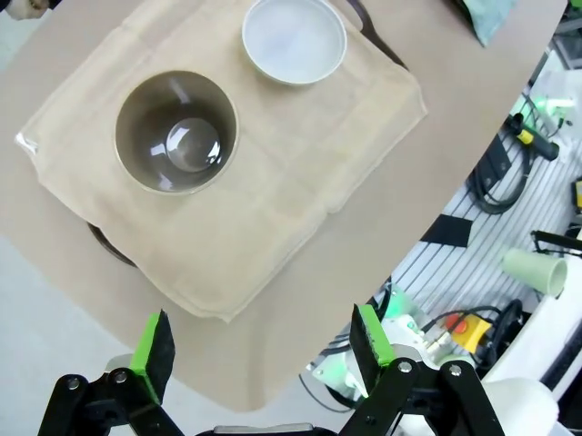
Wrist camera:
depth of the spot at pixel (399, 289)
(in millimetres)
Estimated at 613mm.
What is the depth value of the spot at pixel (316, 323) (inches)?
Estimated at 17.1in.
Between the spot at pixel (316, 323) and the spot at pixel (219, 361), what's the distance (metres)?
Straight line: 0.143m.
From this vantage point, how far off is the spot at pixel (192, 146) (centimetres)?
36.0cm or so.
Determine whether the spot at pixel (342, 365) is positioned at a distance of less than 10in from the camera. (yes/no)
No.
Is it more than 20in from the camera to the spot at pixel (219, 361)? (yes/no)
No.
